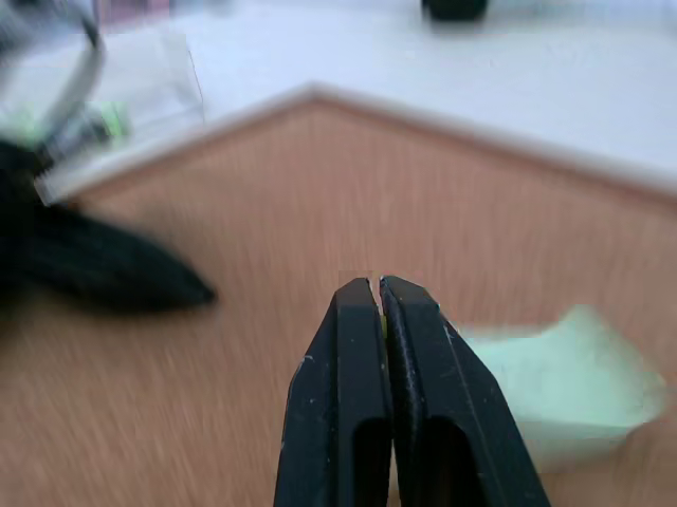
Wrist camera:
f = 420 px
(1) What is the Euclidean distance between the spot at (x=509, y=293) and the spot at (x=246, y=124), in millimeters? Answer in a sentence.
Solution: The 3D distance between the spot at (x=509, y=293) and the spot at (x=246, y=124) comes to 218mm.
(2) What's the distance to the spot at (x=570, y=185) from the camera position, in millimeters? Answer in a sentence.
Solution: Seen from the camera, the spot at (x=570, y=185) lies at a depth of 204mm.
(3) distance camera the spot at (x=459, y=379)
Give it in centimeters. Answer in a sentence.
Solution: Relative to the camera, the spot at (x=459, y=379) sits at a depth of 6.4cm.
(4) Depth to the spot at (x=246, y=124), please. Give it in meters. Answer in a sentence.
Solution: From the lens, the spot at (x=246, y=124) is about 0.296m away.
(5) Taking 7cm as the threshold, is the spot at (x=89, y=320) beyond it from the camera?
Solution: Yep.
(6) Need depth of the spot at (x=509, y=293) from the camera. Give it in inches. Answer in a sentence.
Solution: From the viewpoint of this photo, the spot at (x=509, y=293) is 6.0in away.
